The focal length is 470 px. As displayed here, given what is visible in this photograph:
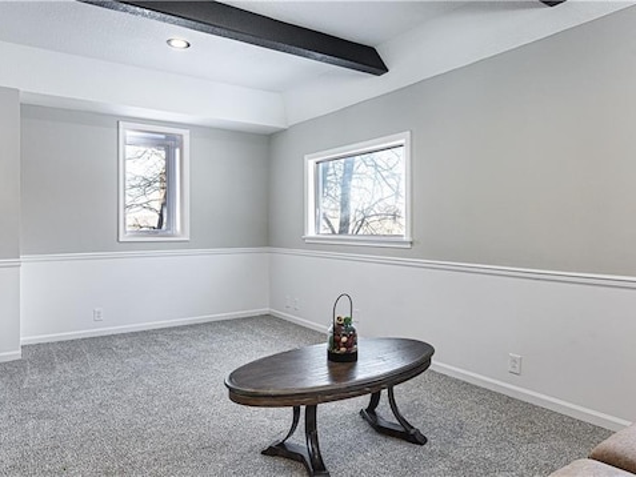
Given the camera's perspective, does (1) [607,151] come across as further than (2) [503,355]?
No

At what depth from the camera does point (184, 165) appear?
17.6 feet

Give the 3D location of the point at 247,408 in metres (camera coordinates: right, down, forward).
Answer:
(-0.44, 1.07, 2.94)

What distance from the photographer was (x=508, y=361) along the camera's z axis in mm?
3191

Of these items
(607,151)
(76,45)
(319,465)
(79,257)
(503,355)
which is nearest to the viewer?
(319,465)

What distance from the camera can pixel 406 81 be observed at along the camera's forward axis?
3941mm

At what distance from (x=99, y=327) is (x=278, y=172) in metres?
2.66

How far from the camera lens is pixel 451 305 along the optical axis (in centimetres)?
359

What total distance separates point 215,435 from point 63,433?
0.84 metres

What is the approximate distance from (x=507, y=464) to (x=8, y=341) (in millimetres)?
3929

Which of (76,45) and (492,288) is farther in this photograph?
(76,45)

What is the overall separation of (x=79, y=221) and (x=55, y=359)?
1405mm

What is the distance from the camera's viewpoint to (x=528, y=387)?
3061mm

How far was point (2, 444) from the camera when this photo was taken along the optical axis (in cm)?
246

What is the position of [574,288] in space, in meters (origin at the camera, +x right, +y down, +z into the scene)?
(1.54, 0.30, 2.83)

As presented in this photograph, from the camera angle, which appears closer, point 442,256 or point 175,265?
point 442,256

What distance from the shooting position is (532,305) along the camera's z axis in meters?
3.04

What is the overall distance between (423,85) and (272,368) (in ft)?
8.68

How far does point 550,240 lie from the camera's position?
9.70 ft

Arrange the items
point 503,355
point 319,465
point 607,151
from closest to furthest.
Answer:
point 319,465, point 607,151, point 503,355

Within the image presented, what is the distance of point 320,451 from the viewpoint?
238cm

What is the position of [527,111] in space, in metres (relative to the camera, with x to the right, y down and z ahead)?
(1.37, -0.83, 3.07)

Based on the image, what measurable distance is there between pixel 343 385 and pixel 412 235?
212 centimetres
